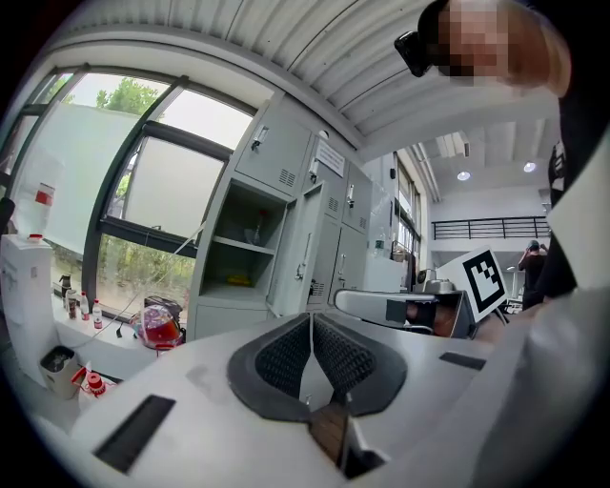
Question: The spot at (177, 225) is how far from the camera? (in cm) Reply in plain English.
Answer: The depth of the spot at (177, 225) is 88.9 centimetres.

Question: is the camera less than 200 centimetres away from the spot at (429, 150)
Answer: no

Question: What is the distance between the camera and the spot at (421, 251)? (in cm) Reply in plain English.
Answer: The z-distance from the camera to the spot at (421, 251) is 489.2 centimetres.

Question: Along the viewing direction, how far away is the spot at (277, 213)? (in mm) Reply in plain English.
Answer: The z-distance from the camera to the spot at (277, 213) is 667 millimetres.

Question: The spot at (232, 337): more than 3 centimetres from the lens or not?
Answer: yes

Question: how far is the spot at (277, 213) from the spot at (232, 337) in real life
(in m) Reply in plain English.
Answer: A straight line from the spot at (232, 337) to the spot at (277, 213) would be 0.638 metres long.

